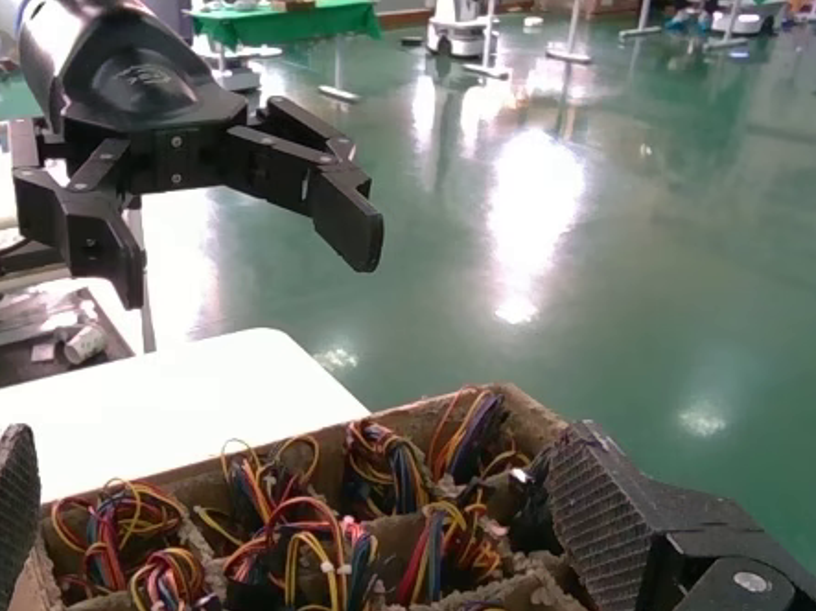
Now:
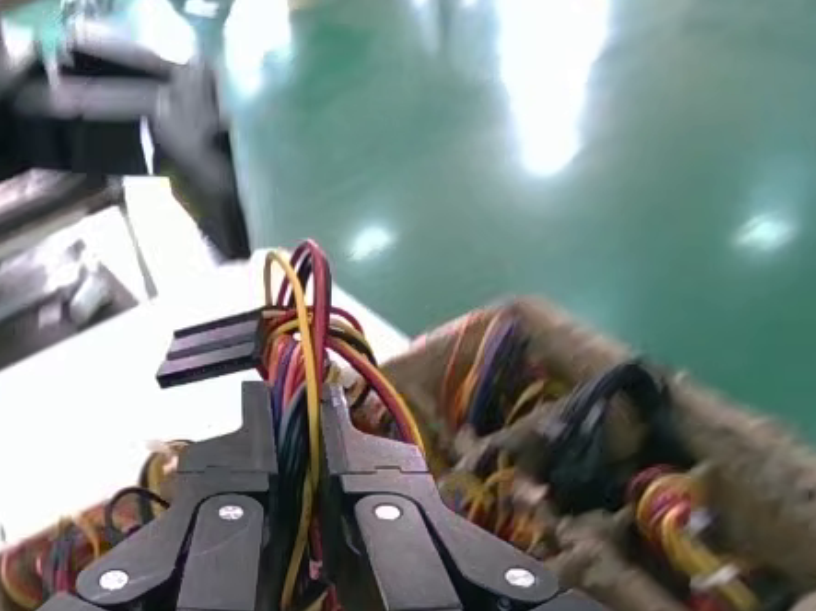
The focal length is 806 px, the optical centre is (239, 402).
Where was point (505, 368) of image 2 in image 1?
[484, 436]
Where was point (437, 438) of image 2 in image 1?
[425, 480]
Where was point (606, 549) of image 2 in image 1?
[551, 578]
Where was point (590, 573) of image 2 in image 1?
[536, 593]
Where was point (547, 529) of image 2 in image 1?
[506, 558]
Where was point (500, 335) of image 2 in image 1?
[484, 408]
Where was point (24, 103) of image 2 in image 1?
[237, 130]
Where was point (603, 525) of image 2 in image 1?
[550, 561]
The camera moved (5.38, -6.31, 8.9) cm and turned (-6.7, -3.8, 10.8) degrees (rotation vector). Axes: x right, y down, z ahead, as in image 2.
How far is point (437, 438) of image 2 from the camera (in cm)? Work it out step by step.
In image 1: (425, 480)
Lens distortion: small
Corrected for the turn = (425, 480) rotated by (6.7, 3.8, -10.8) degrees = (484, 345)
Disparity in y = 345 − 438 = -93 px
Pixels from centre = 345 − 402 = -57 px
Depth = (focal length × move down − pixels from centre × move ahead) ÷ disparity = (806 × (-6.31) − (-57) × 8.9) ÷ (-93) = (-5085.86 − (-507.3)) ÷ (-93) = -4578.56 ÷ (-93) = 49.2 cm
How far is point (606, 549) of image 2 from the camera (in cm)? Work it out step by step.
In image 1: (551, 578)
Lens distortion: small
Corrected for the turn = (551, 578) rotated by (6.7, 3.8, -10.8) degrees = (628, 418)
Disparity in y = 418 − 549 = -131 px
Pixels from centre = 418 − 402 = 16 px
Depth = (focal length × move down − pixels from centre × move ahead) ÷ disparity = (806 × (-6.31) − 16 × 8.9) ÷ (-131) = (-5085.86 − 142.4) ÷ (-131) = -5228.26 ÷ (-131) = 39.9 cm
